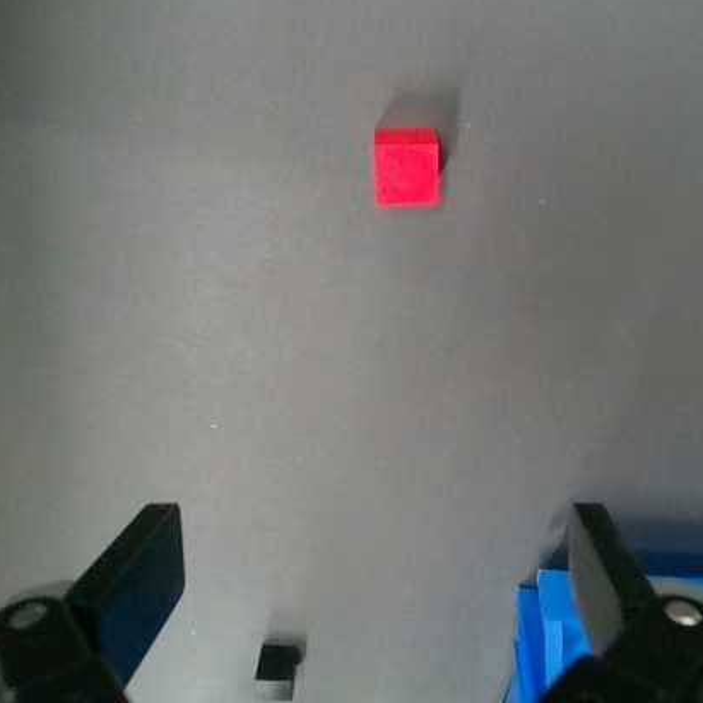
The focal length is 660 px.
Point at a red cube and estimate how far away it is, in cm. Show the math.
Pixel: (404, 151)
Opposite edges: (406, 129), (406, 206)
Span in the image = 206 − 129 = 77 px
Actual span ≈ 4.4 cm
Distance from the camera = focal length × actual span / span in the image = 660 × 4.4 / 77 = 37.7 cm
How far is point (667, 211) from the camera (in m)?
0.420
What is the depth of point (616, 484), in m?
0.533
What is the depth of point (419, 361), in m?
0.472
